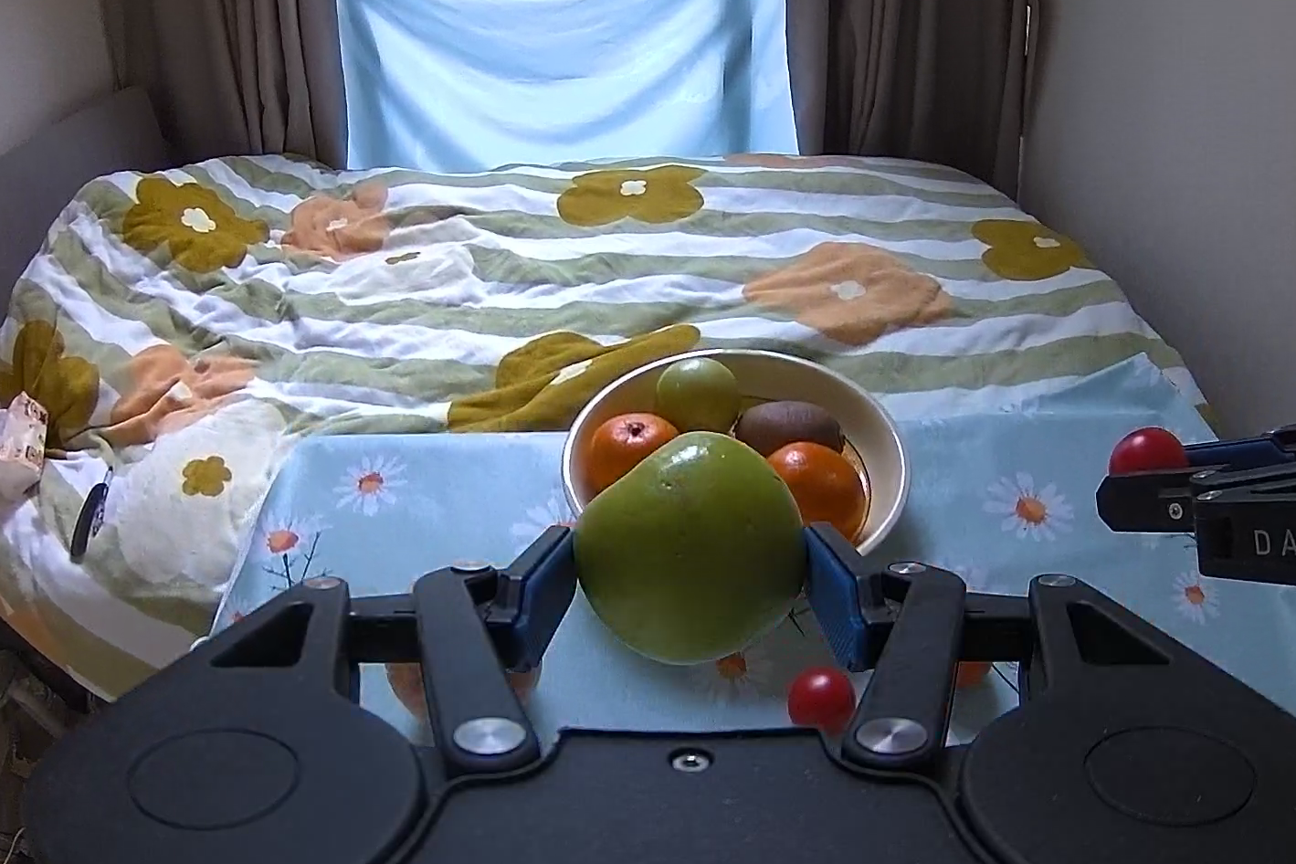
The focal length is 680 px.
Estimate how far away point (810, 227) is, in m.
1.123
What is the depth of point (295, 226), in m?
1.186
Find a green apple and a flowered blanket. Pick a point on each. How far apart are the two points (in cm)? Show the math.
Green apple: pixel (699, 393), depth ≈ 41.8 cm
Flowered blanket: pixel (211, 315), depth ≈ 93.5 cm
Gap across the image ≈ 81.8 cm
Depth gap = 93.5 − 41.8 = 51.7 cm
Total distance = √(gap across the image² + depth gap²) = √(81.8² + 51.7²) = 96.8 cm
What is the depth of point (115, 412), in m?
0.736
